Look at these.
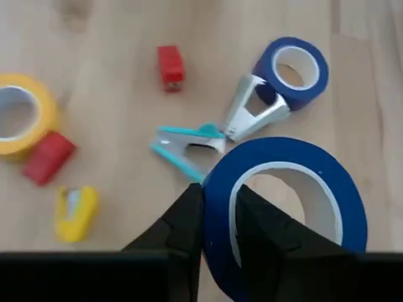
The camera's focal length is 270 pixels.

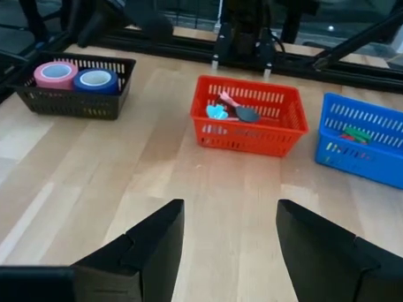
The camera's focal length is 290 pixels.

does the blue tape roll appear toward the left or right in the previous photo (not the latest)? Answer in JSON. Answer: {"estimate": "right"}
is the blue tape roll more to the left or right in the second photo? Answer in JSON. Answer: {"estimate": "left"}
